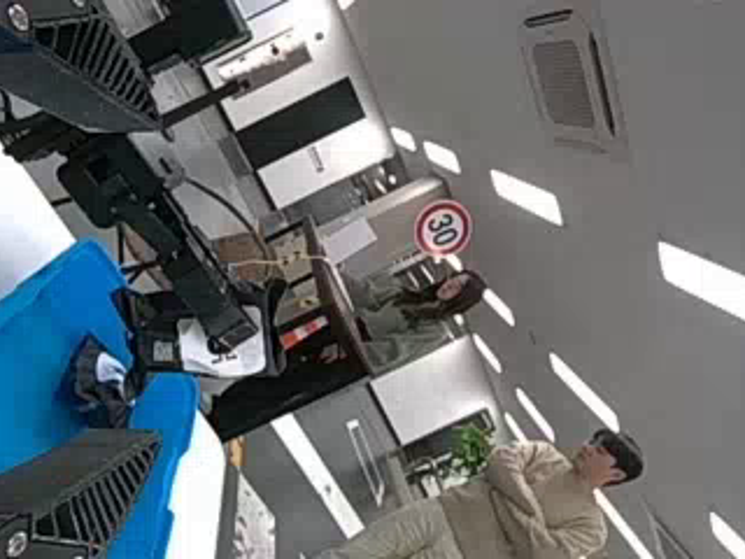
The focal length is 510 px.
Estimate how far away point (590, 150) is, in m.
3.120
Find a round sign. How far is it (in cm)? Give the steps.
Pixel: (443, 227)
Edge pixels: (415, 228), (471, 228)
Size in the image = 471 - 415 = 56 px
Real size ≈ 43.5 cm
Distance from the camera = focal length × real size / size in the image = 510 × 43.5 / 56 = 396.2 cm
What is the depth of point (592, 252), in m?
3.645
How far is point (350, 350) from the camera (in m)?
1.863
